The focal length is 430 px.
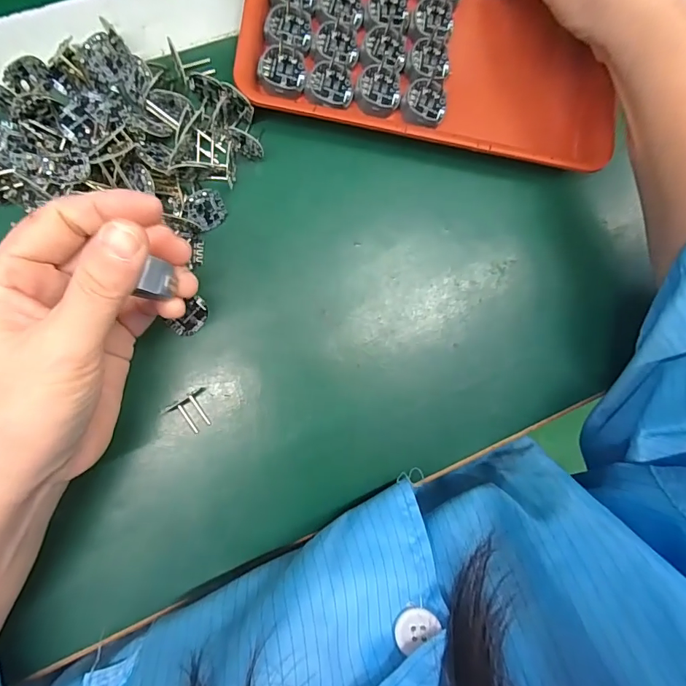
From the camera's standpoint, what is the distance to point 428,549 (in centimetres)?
21.4

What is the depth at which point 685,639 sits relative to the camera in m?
0.15

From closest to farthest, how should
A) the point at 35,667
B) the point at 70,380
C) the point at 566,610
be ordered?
the point at 70,380 < the point at 566,610 < the point at 35,667

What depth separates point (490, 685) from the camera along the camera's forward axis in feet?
0.55

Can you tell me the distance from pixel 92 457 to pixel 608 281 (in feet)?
1.06

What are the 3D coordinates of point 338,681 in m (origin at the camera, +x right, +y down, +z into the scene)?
(-0.003, 0.136, 0.173)

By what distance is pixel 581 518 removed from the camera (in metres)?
0.20

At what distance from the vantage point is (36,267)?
6.12 inches

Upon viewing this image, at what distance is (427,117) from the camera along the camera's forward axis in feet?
0.88

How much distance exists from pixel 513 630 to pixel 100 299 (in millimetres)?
213

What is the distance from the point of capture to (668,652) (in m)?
0.15

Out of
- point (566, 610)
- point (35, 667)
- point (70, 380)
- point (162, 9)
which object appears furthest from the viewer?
point (162, 9)

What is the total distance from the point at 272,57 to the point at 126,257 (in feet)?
0.60

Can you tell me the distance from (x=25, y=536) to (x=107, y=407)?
2.38 inches

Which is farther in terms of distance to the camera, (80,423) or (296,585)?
(296,585)

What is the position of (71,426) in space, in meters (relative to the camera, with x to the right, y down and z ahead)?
(-0.100, 0.030, 0.152)

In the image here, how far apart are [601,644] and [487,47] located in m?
0.34

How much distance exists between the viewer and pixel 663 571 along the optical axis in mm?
172

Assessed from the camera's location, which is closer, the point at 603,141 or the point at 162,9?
the point at 162,9

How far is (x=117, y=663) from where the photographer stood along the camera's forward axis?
0.650ft

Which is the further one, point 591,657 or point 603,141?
point 603,141

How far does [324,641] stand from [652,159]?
0.29m

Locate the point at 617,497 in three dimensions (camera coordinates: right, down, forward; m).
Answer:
(0.139, 0.079, 0.225)
